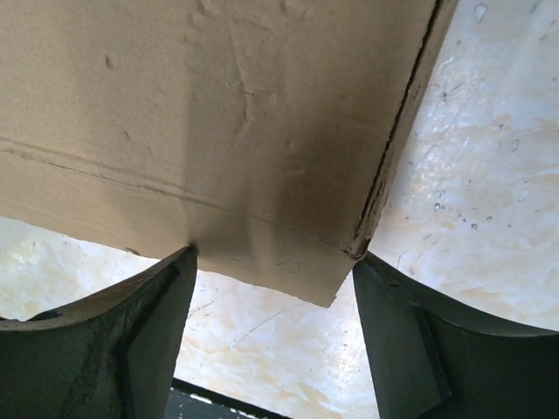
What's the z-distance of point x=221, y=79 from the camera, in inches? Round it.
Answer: ~4 in
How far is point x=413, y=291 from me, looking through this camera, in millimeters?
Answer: ~95 mm
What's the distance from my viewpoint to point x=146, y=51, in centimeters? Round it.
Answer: ~11 cm
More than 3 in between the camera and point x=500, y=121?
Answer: Yep
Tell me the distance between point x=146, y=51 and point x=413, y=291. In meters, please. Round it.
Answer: ~0.11 m
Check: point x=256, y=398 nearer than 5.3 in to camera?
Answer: Nope
